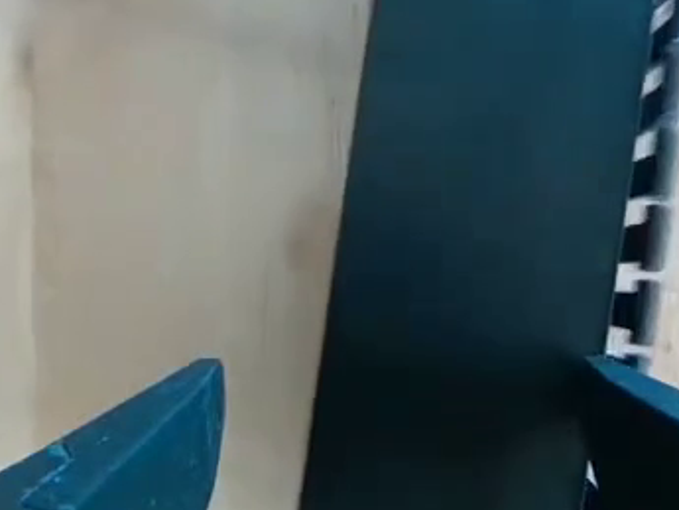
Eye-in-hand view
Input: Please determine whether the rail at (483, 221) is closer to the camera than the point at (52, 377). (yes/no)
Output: yes
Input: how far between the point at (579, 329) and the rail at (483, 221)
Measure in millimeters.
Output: approx 24 mm
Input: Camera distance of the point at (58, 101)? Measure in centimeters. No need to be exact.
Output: Maybe 17 cm.
